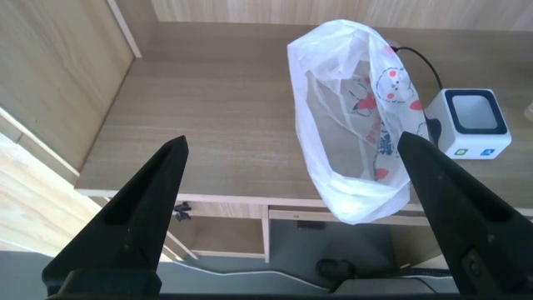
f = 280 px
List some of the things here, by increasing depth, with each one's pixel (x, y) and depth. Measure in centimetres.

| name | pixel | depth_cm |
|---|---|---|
| white square device | [469, 123] | 45.5 |
| white plastic bag | [355, 98] | 55.7 |
| black cable | [410, 271] | 104.1 |

